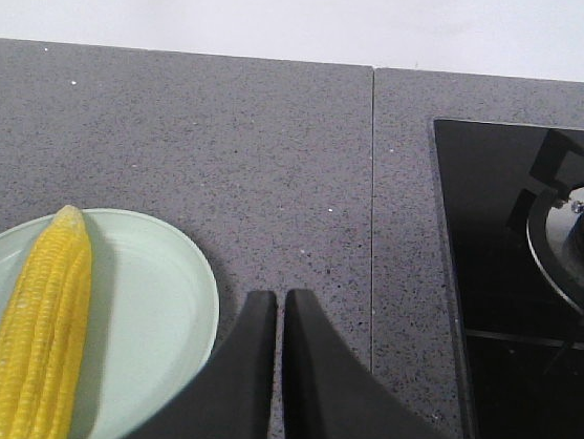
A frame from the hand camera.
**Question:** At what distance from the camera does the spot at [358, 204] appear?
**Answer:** 44.2 centimeters

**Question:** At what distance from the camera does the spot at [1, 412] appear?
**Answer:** 26.4 centimeters

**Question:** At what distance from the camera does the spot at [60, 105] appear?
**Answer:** 54.8 centimeters

